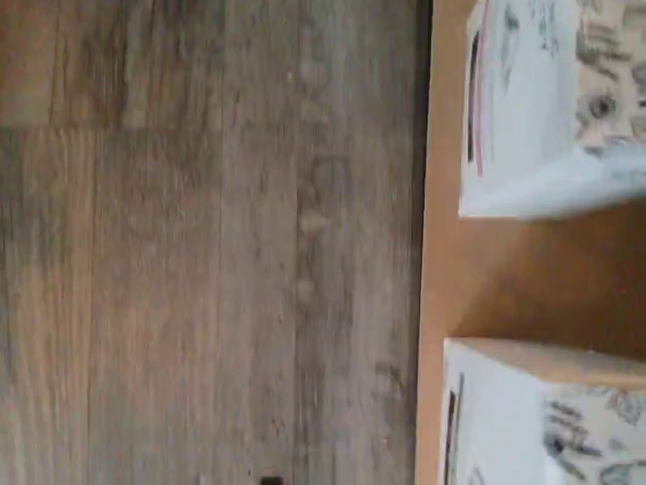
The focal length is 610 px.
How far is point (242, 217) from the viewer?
1.415ft

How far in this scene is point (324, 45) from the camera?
0.44 m

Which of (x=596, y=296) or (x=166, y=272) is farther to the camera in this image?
(x=166, y=272)

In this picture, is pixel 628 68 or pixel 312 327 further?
pixel 312 327

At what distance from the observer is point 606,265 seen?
357mm

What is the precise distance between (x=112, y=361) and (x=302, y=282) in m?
0.14

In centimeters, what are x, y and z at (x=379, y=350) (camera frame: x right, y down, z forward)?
(3.3, 6.8, 42.8)

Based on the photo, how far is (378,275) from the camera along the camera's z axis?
430 millimetres

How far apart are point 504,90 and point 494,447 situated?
5.68 inches

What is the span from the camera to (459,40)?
0.37 metres

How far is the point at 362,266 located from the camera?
0.43 m

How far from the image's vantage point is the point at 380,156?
434 mm

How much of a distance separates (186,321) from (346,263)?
0.12 metres

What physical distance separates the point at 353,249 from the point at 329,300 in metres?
0.04

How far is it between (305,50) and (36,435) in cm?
33.0

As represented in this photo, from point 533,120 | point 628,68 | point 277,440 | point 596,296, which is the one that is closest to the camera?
point 628,68

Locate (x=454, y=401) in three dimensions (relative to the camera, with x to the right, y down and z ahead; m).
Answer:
(0.062, 0.075, 0.308)

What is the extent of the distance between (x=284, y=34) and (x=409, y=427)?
292 mm

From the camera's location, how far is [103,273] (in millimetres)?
429

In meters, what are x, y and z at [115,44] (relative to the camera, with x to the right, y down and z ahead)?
(-0.154, -0.149, 0.438)

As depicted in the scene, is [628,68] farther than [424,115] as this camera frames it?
No

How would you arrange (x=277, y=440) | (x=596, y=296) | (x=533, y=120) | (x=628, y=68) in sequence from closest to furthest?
(x=628, y=68) → (x=533, y=120) → (x=596, y=296) → (x=277, y=440)

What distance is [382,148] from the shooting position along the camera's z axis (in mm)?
435
